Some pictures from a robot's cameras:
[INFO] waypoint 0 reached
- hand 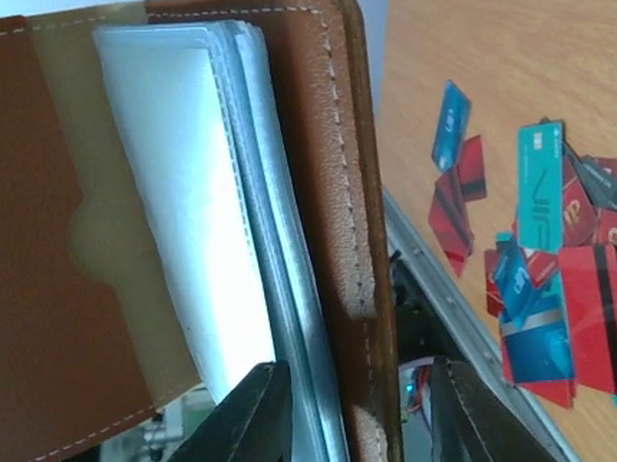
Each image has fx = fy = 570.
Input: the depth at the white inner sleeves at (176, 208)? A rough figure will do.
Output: Somewhere near 0.12 m.
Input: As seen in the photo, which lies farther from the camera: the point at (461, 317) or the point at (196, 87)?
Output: Looks like the point at (461, 317).
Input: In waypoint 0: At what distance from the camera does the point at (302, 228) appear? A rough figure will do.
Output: It's roughly 0.10 m from the lens.
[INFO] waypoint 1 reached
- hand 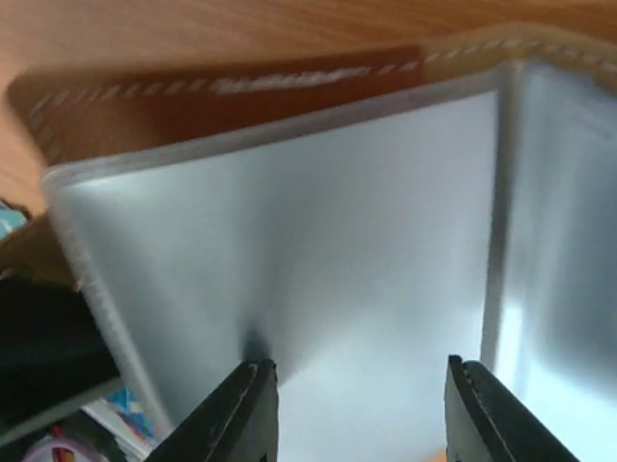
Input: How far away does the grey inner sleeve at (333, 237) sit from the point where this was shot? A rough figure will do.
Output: Roughly 0.09 m from the viewpoint.
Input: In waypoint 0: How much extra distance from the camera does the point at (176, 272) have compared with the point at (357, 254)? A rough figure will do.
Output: The gap is 0.05 m.
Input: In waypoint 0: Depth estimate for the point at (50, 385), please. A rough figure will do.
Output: The camera is 0.14 m from the point at (50, 385).
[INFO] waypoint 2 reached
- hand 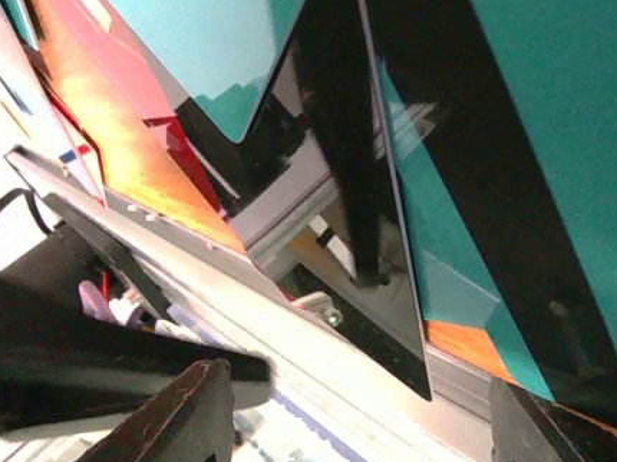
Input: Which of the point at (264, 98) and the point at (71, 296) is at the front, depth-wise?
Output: The point at (264, 98) is nearer the lens.
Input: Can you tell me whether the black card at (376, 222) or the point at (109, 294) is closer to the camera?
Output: The black card at (376, 222) is nearer.
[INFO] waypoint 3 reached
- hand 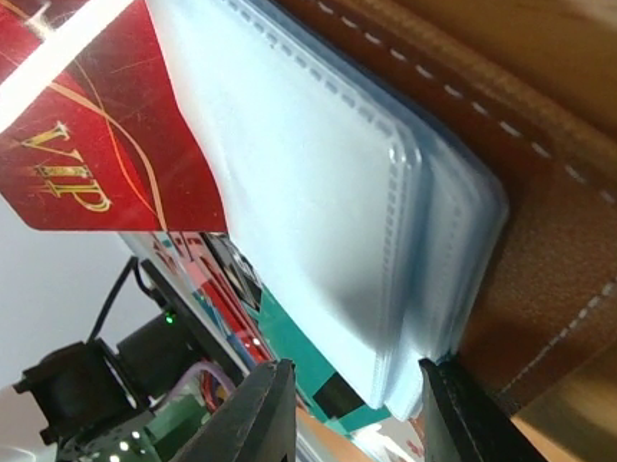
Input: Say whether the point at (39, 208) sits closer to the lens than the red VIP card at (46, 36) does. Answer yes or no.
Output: no
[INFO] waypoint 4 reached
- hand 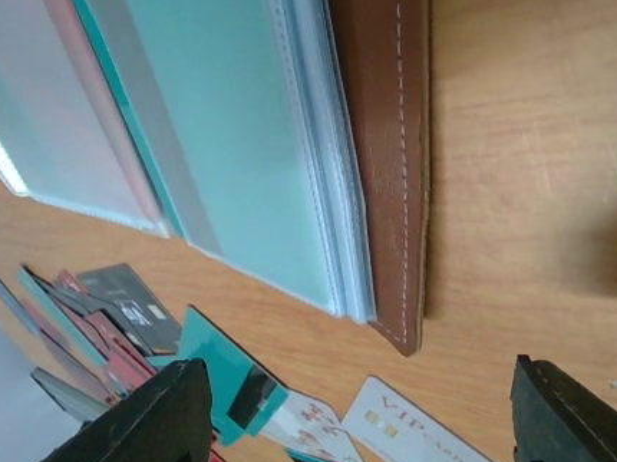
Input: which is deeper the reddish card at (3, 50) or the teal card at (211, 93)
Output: The reddish card.
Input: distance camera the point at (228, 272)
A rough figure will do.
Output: 0.19 m, roughly.
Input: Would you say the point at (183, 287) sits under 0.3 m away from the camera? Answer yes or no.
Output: yes
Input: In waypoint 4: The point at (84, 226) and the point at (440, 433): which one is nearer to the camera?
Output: The point at (440, 433).
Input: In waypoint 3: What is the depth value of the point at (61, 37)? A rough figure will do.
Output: Close to 0.10 m.
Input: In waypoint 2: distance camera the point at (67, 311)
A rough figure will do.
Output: I'd estimate 0.11 m.
